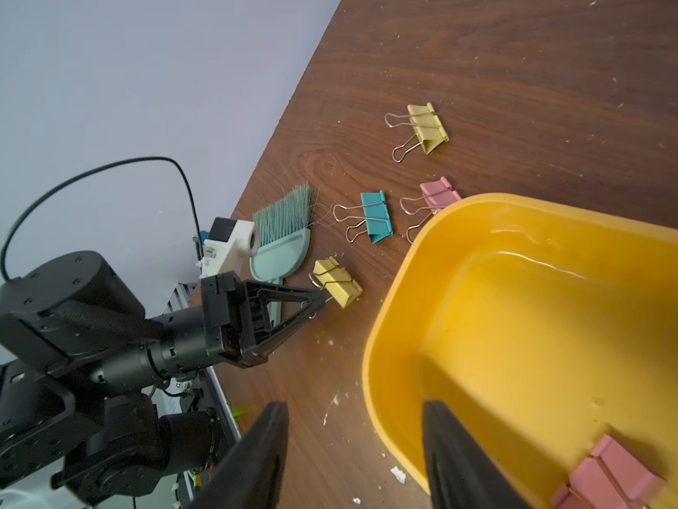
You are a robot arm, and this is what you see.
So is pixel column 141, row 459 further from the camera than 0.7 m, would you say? No.
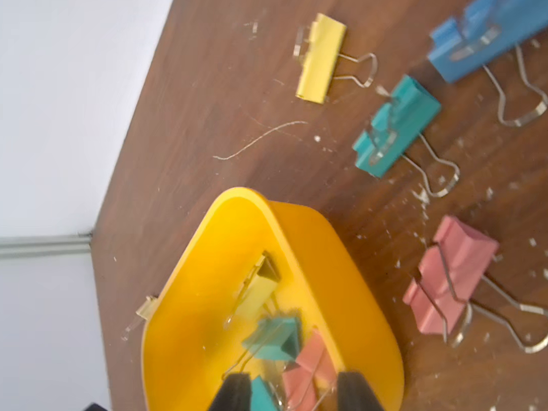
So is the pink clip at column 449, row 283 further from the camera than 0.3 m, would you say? No.
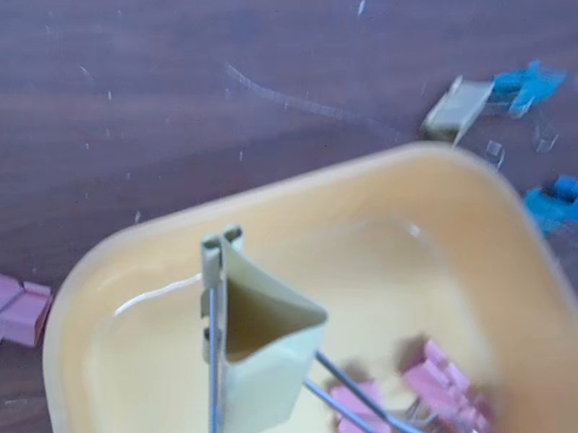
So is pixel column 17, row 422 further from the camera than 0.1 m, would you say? Yes.
